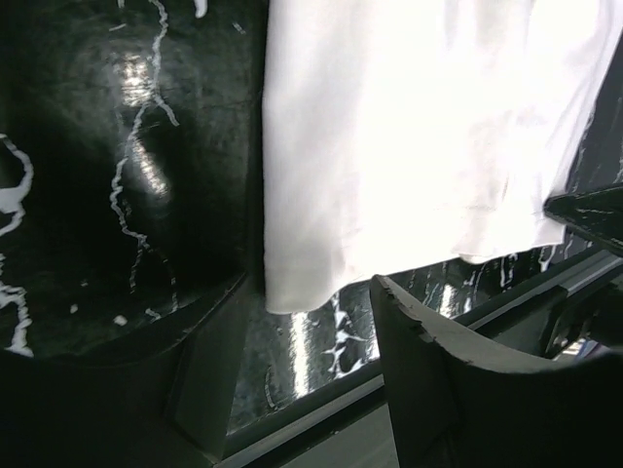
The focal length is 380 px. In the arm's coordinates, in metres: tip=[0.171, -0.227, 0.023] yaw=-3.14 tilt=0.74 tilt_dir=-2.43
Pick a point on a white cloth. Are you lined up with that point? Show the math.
White cloth: at (424, 122)
Where the gripper would land if it went straight down: (294, 276)
Gap right in the image: about 0.067 m
Gap up in the image: about 0.058 m
Image right, in the arm's axes = (cos(yaw), sin(yaw)) = (cos(-3.14), sin(-3.14)) = (-1.000, -0.002)
Image up, in the arm's axes = (-sin(yaw), cos(yaw)) = (0.002, -1.000)
Move = gap right * image right + gap up * image up = 0.067 * (-1.000, -0.002) + 0.058 * (0.002, -1.000) = (-0.067, -0.058) m
New position = tip + move = (0.171, -0.227) + (-0.067, -0.058) = (0.104, -0.285) m
Length of the move = sqrt((-0.067)^2 + (-0.058)^2) = 0.089 m
Lined up (within 0.02 m)? 0.089 >= 0.02, so no
